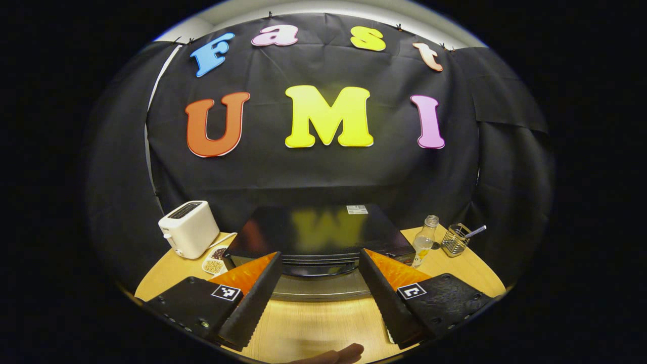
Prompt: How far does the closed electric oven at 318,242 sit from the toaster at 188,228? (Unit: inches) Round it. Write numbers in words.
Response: sixteen inches

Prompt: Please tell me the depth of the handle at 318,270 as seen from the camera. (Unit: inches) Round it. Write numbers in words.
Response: eight inches

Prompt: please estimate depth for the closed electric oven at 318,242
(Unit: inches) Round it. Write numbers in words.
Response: ten inches

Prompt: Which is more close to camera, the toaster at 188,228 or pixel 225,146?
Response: the toaster at 188,228

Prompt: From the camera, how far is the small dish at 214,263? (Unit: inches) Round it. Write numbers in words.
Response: fourteen inches

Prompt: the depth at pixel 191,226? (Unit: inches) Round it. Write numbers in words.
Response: fourteen inches

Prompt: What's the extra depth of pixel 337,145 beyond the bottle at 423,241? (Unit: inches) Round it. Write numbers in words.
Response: ten inches

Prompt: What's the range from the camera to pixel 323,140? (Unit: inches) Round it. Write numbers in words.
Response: twenty-two inches

